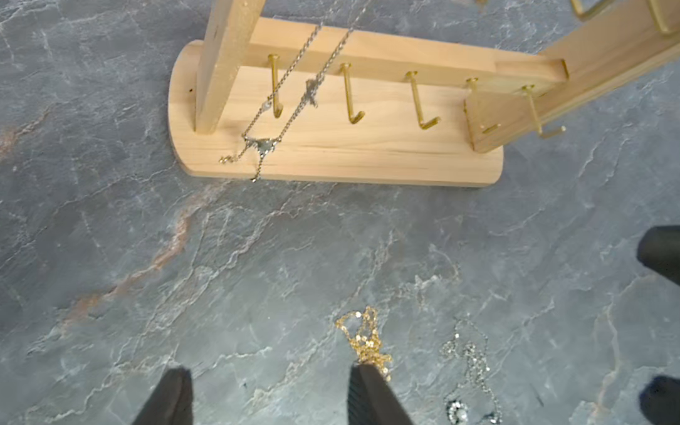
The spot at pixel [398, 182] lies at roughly 0.314 m from the camera.
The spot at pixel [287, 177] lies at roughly 0.276 m from the camera.
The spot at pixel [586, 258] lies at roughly 0.380 m from the camera.
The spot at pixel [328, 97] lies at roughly 0.298 m from the camera.
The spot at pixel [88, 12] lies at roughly 0.244 m from the camera.
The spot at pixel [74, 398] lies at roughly 0.209 m from the camera.
